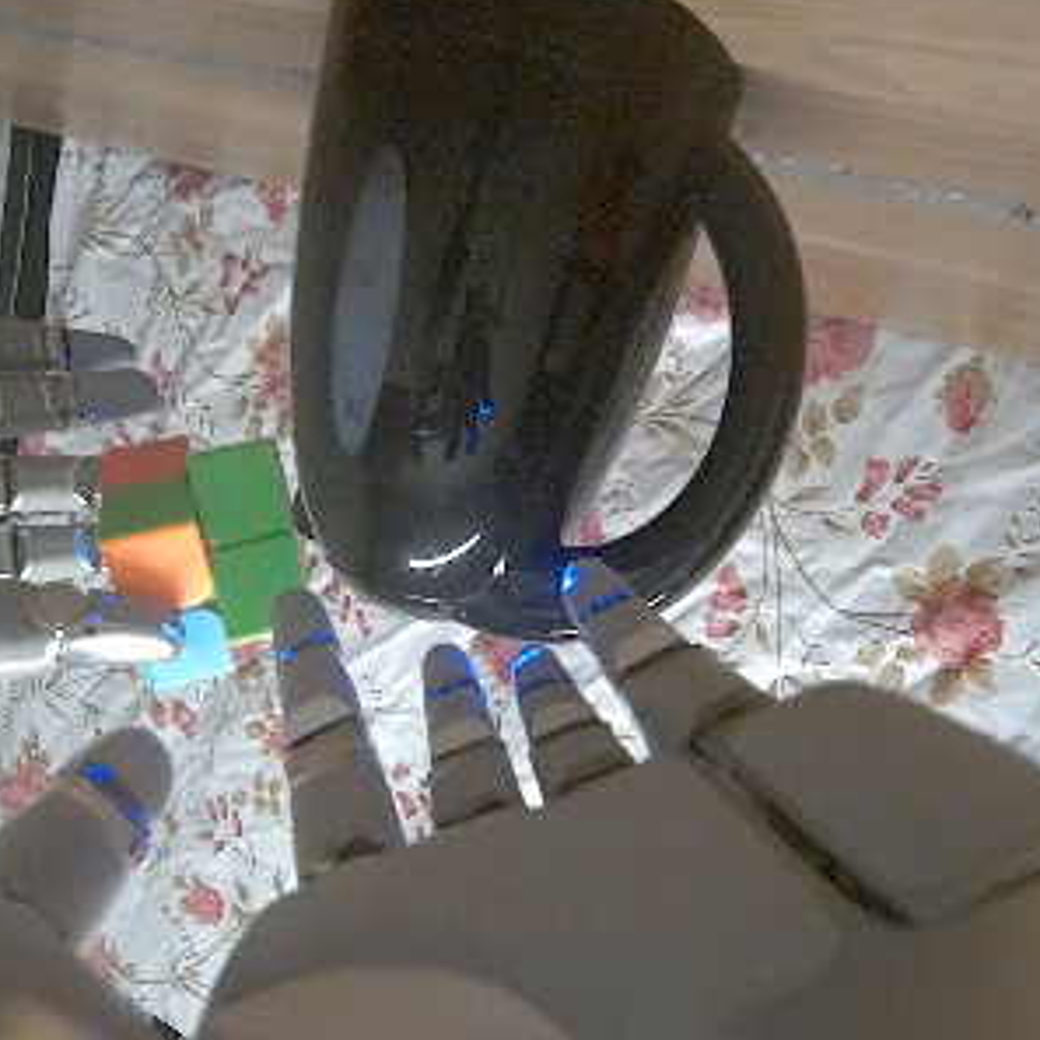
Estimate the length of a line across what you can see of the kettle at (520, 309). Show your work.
Physical size ≈ 18.1 cm
Edge pixels: (292, 309), (807, 309)
Apparent size = 807 - 292 = 515 px
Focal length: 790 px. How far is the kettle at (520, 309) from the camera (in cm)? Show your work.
Distance = focal length * physical size / apparent size = 790 * 18.1 / 515 = 27.8 cm
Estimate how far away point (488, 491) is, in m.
0.30
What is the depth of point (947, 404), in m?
0.55
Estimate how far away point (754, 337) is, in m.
0.27
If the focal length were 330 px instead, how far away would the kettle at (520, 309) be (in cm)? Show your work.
Distance = focal length * physical size / apparent size = 330 * 18.1 / 515 = 11.6 cm
